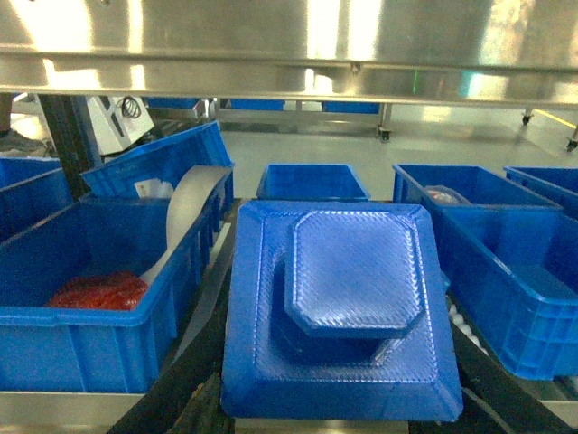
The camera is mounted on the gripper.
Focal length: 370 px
Q1. Which is at less depth: the point at 283,280 or the point at 531,382?
A1. the point at 283,280

Q2. Which is at less depth: the point at 159,178 or the point at 63,353?
A2. the point at 63,353

Q3. Which is at less depth: the point at 256,399 or the point at 78,358?
A3. the point at 256,399

Q4. Estimate the distance that separates the point at 538,382 and the point at 63,353.
A4. about 77.7 centimetres

Q5. What's the z-distance of the point at 538,382 from the camera?
A5. about 64.1 centimetres

Q6. how far is the point at 159,178 from the point at 283,280 in real life
A6. about 99.6 centimetres

